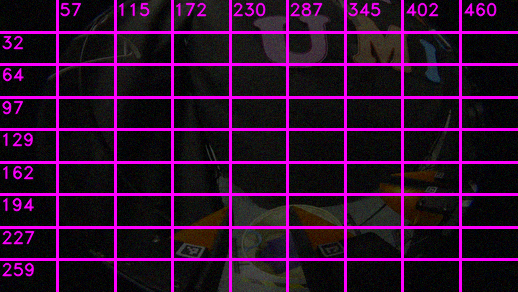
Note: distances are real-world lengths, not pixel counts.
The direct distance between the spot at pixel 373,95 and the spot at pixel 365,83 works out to 68 mm.
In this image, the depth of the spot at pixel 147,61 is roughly 351 mm.
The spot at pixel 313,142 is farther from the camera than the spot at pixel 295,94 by 102 mm.
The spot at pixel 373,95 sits 454 mm from the camera.
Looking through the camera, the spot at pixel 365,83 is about 442 mm away.
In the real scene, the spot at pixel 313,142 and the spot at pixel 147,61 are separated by 774 mm, point to point.
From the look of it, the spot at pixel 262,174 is 852 mm from the camera.
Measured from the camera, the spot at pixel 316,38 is 386 mm away.
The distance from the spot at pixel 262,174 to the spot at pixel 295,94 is 531 mm.
